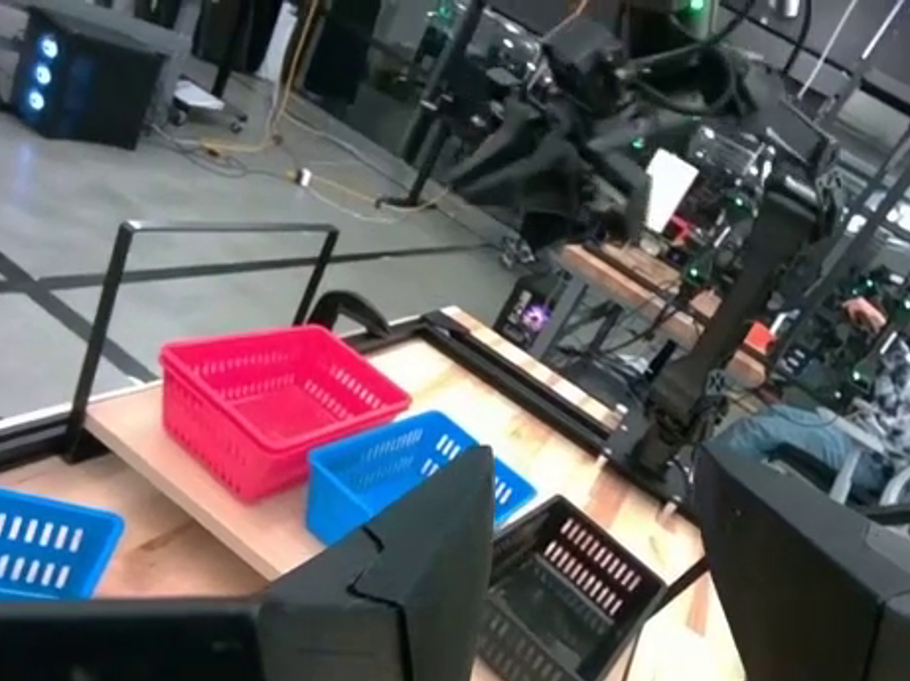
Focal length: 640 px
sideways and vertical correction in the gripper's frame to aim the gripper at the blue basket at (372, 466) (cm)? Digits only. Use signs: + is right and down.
-13.4, 18.5

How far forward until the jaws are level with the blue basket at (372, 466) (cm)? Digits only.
33.2

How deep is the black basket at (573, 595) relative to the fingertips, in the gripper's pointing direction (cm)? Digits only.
32.7

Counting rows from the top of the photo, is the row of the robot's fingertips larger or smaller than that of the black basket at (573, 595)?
smaller

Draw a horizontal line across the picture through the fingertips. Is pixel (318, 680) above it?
no

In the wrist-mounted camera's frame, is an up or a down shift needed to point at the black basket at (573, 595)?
down

